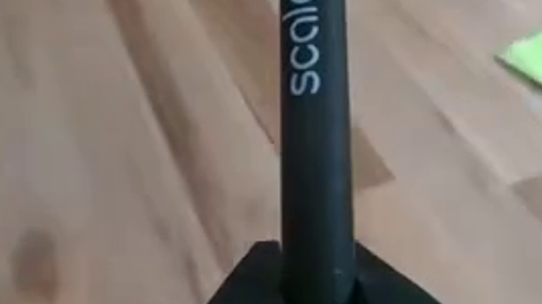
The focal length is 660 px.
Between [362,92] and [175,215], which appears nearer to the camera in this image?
[175,215]

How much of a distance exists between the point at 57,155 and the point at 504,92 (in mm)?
217

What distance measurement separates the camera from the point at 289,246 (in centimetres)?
8.8

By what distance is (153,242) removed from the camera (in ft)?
0.840

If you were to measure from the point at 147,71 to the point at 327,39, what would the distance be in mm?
249

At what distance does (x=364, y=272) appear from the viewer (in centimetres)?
9.1

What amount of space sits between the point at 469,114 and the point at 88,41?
0.197m

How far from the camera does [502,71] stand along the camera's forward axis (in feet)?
1.126

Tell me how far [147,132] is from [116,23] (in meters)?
0.088

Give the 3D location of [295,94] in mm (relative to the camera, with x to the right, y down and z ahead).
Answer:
(3, -8, 91)

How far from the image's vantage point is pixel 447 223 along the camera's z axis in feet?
0.890

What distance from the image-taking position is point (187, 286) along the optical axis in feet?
0.797

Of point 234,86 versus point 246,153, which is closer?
point 246,153

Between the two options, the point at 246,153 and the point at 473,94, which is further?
the point at 473,94

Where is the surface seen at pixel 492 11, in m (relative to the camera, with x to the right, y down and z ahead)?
(0.127, -0.081, 0.382)

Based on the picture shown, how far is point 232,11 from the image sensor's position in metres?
0.370

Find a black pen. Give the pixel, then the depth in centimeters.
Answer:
(309, 29), 9.2 centimeters

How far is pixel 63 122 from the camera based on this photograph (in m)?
0.300
